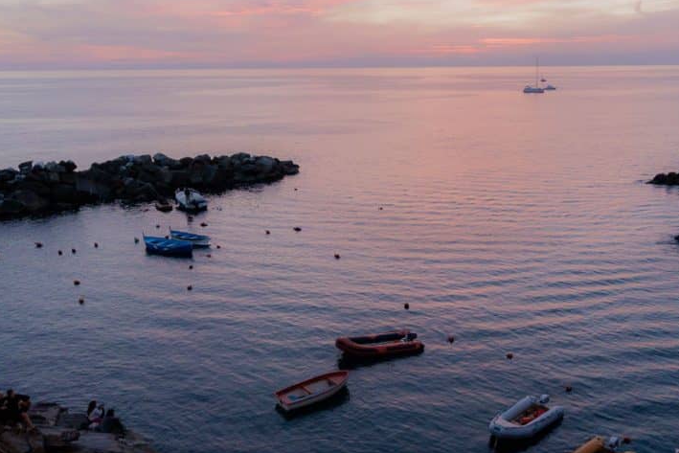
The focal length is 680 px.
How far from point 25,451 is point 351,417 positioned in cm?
1836

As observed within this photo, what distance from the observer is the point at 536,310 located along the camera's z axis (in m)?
56.6

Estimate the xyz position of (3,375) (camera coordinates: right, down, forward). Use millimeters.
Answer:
(-23911, 10736, 50139)

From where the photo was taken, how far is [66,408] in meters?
44.2

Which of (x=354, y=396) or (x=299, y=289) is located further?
(x=299, y=289)

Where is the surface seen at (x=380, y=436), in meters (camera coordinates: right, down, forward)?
(2.47, 12.54, 39.91)

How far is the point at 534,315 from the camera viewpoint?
2188 inches

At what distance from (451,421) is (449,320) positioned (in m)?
16.0

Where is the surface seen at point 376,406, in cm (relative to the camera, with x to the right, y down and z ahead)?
(245, 1178, 4376)

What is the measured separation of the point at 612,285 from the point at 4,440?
50.7 m

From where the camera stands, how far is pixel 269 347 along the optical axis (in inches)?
2081

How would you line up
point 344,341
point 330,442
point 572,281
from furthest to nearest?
point 572,281 → point 344,341 → point 330,442

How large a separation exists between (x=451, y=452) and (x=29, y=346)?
117 feet

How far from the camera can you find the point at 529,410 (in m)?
40.2

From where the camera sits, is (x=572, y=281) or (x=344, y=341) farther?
(x=572, y=281)

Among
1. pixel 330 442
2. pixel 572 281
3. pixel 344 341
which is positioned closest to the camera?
pixel 330 442

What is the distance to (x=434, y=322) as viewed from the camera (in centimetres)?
5588

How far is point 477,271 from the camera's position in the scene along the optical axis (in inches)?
2685

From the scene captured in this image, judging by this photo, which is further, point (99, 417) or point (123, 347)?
point (123, 347)

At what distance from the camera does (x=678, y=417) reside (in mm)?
39386

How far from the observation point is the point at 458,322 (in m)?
55.5

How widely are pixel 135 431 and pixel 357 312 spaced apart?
2284cm

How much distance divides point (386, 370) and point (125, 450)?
761 inches
